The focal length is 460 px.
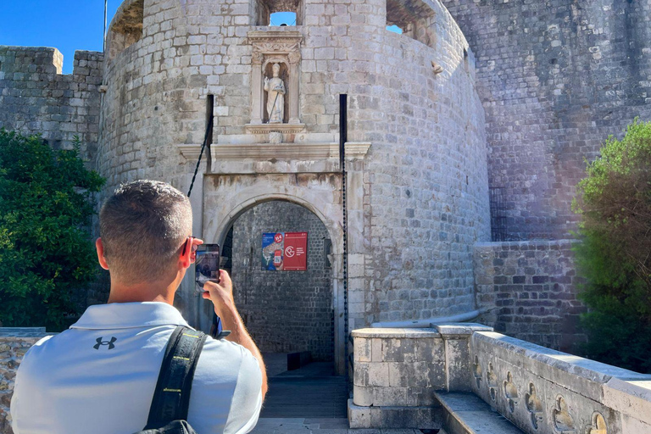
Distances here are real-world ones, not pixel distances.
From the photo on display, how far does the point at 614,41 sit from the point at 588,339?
8935 millimetres

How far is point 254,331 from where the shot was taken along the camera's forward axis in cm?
1473

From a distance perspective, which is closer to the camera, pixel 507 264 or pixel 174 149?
pixel 174 149

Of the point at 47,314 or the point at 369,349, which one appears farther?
the point at 47,314

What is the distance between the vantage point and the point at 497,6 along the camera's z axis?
13680mm

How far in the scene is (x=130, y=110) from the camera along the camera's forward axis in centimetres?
866

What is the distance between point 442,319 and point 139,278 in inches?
300

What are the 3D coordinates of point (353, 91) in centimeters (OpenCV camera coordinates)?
(47, -215, 791)

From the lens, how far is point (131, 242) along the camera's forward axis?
125 cm

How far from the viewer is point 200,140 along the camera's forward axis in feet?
25.7

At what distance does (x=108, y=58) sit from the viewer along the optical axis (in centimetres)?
983

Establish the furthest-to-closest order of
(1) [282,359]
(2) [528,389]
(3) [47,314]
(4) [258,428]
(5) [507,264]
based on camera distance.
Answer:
(1) [282,359]
(5) [507,264]
(3) [47,314]
(4) [258,428]
(2) [528,389]

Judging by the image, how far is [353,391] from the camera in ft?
17.0

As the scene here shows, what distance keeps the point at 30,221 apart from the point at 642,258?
9856 mm

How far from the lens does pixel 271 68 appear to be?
8000mm

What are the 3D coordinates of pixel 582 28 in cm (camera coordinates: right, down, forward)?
(737, -541, 1321)

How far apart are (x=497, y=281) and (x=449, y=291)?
1.81 m

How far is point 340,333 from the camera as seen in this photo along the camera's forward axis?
24.1 ft

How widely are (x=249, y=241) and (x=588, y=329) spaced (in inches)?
385

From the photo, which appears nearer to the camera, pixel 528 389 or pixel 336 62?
pixel 528 389

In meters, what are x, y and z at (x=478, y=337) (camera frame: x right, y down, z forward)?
(1.47, 1.16, 4.42)

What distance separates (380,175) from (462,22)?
8.65 metres

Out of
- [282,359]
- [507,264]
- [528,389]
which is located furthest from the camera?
[282,359]
